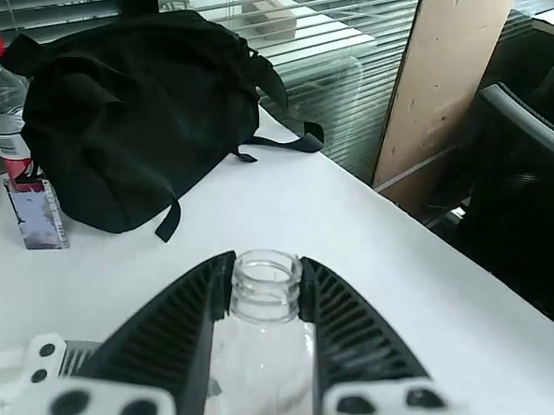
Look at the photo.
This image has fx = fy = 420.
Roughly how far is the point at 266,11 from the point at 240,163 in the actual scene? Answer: Best guess: 32.5 centimeters.
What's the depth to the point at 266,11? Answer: Estimated at 80.0 centimeters.
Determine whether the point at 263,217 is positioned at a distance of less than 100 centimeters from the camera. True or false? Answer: true
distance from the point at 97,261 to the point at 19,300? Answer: approx 9.0 centimeters
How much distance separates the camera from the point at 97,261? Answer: Looks like 52.1 centimeters.
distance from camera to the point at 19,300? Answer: The point at 19,300 sits about 47.4 centimeters away.
